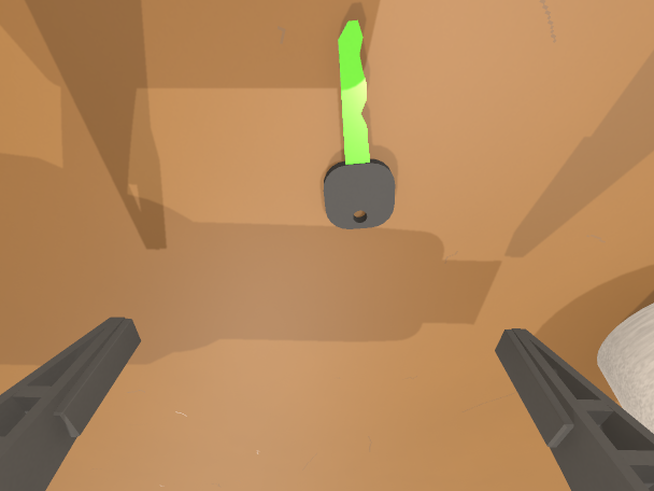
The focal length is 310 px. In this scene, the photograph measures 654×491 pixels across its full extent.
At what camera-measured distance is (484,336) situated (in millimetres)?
123

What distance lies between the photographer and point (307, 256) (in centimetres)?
10.1

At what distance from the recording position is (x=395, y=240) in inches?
3.84

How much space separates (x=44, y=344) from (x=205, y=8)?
0.139 m

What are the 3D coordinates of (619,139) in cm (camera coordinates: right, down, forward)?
(7.6, -2.7, 8.0)

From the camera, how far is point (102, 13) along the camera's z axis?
0.216 feet

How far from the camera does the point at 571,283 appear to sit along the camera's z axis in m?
0.107

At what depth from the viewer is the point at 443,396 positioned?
146 mm

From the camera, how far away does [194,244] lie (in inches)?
3.87

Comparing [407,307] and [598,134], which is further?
[407,307]

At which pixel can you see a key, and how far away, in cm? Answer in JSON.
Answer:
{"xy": [357, 169], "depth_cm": 8.1}

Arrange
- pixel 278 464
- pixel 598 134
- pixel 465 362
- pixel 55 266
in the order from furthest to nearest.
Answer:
pixel 278 464, pixel 465 362, pixel 55 266, pixel 598 134

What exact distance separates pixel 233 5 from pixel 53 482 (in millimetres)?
292

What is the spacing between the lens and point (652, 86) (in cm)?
7.3

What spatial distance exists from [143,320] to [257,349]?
0.145 ft

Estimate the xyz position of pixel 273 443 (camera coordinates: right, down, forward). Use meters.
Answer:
(-0.030, 0.110, 0.172)

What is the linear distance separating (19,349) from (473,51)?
7.42 inches

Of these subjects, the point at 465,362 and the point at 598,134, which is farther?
the point at 465,362
